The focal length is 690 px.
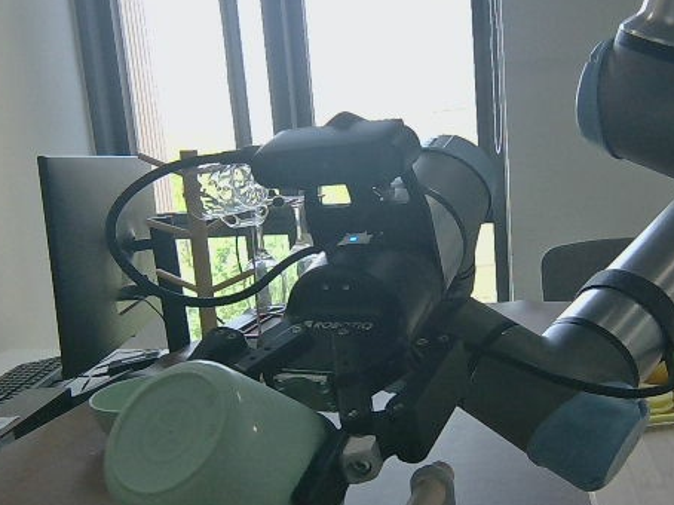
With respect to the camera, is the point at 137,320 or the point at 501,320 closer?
the point at 501,320

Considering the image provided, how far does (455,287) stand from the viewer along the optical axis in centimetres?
43.9

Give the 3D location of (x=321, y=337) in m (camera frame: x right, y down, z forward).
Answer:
(-0.007, 0.041, 0.329)

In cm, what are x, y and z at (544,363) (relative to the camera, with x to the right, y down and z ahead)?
(12.6, 6.7, 41.2)

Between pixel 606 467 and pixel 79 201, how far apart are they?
0.90m

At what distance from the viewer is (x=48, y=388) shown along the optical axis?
3.964 ft

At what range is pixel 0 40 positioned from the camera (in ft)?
8.73

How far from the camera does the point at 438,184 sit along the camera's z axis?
421 millimetres

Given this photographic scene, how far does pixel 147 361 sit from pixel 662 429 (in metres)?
0.89

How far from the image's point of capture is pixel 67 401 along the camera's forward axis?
1168mm

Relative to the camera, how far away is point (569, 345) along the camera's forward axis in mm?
425

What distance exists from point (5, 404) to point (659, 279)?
1043 mm

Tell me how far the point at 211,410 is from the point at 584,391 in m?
0.25

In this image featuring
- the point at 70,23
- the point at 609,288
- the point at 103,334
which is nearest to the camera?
the point at 609,288

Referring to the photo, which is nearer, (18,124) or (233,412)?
(233,412)

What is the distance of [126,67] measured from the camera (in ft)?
10.58

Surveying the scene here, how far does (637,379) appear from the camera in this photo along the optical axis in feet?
1.40

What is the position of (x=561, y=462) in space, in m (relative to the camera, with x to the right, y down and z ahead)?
(0.138, 0.129, 0.412)

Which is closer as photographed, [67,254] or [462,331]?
[462,331]

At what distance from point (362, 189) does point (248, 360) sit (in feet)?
0.33

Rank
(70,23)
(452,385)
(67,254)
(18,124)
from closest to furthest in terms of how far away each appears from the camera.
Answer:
(452,385) → (67,254) → (18,124) → (70,23)

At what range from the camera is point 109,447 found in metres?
0.25

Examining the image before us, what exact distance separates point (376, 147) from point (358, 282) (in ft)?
0.21
